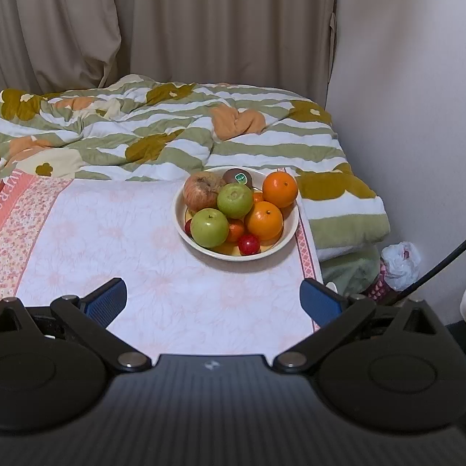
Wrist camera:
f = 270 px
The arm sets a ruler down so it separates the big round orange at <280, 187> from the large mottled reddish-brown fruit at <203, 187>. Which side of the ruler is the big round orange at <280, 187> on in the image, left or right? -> Right.
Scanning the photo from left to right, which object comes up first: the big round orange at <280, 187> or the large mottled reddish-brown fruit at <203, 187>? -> The large mottled reddish-brown fruit.
